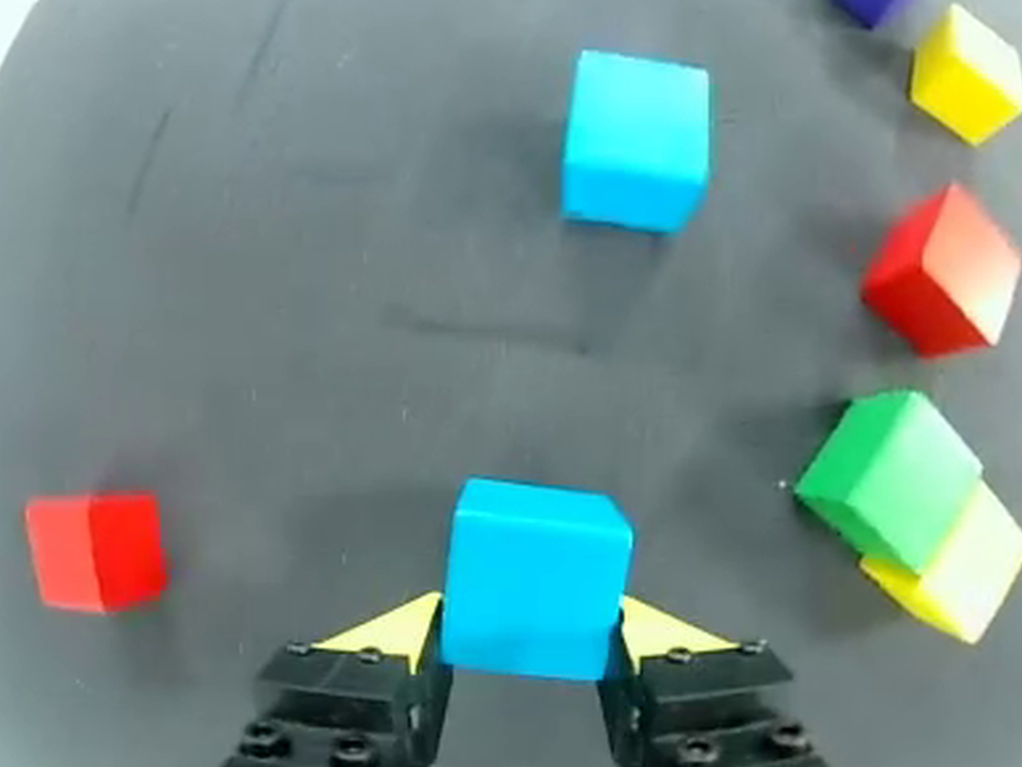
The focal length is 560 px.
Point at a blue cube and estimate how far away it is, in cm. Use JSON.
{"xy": [541, 557], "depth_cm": 8.9}
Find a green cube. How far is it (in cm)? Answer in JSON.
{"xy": [894, 478], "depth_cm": 9.8}
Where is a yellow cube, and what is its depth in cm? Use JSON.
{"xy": [957, 596], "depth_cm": 9.5}
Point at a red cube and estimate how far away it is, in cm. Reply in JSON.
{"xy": [939, 280], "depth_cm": 10.0}
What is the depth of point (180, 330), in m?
0.139
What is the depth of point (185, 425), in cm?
13.7
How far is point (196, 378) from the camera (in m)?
0.138
